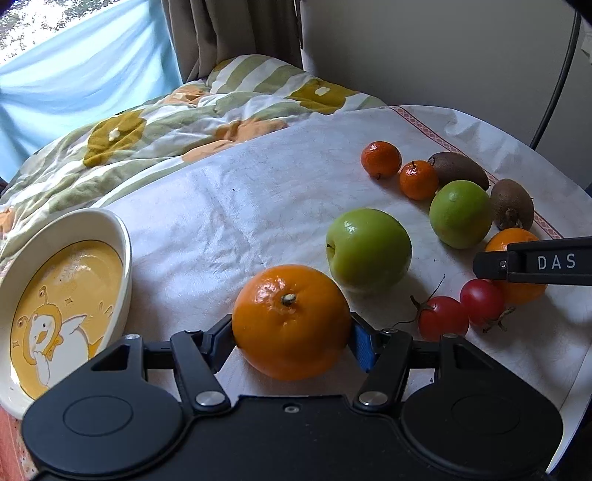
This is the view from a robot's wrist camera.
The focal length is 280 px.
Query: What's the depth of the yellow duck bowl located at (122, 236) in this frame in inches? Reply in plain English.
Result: Looking through the camera, the yellow duck bowl located at (122, 236) is about 7.1 in away.
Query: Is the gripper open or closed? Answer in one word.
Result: Closed
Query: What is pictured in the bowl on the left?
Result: A cartoon bird like a penguin
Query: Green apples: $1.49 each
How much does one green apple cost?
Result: $1.49
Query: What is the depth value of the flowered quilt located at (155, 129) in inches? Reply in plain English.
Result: The depth at the flowered quilt located at (155, 129) is 25.8 in.
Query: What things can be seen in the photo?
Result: There are orange, green, red and brown fruits, a bowl, a white-covered table, a patterned quilt, curtains and a black gripper.
